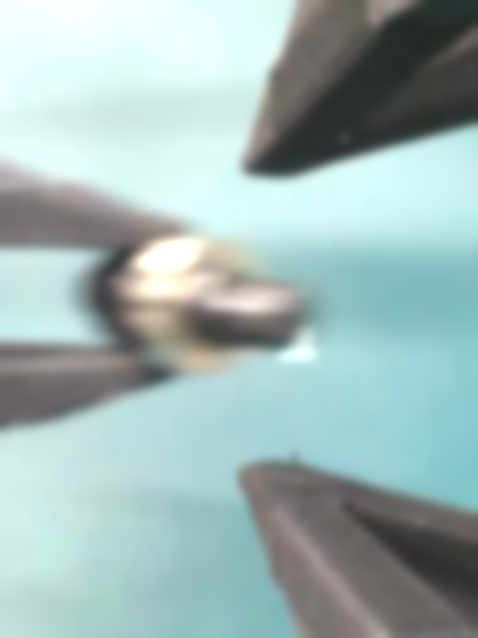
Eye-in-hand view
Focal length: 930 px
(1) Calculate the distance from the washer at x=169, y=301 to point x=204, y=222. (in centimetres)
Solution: 16.2 cm.
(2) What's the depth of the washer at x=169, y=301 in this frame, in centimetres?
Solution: 15.9 cm.
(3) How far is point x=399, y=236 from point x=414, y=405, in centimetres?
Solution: 5.1 cm.
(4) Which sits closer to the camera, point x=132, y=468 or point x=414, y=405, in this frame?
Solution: Point x=414, y=405.
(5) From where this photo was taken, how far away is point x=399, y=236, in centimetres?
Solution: 28.4 cm.
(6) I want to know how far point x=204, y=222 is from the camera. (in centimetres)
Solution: 31.8 cm.
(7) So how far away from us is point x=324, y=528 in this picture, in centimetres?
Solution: 12.9 cm.
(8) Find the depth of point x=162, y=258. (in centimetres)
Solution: 16.2 cm.
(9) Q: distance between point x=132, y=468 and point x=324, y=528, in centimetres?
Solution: 20.5 cm.
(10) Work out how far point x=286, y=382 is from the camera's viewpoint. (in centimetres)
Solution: 29.9 cm.
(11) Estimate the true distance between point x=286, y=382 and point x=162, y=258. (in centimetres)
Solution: 14.4 cm.
